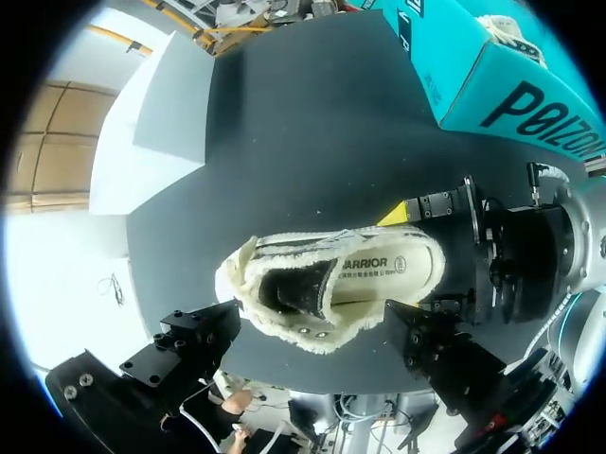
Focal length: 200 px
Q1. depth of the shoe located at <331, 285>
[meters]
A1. It's about 0.152 m away.

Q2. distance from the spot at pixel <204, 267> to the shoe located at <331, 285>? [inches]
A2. I get 9.5 in.

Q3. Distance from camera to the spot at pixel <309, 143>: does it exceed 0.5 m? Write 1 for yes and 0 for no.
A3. 0

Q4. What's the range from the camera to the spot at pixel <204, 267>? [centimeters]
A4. 29.5 cm.

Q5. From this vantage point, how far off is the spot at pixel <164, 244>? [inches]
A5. Close to 13.1 in.

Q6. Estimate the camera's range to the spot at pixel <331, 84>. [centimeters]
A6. It's about 21.7 cm away.

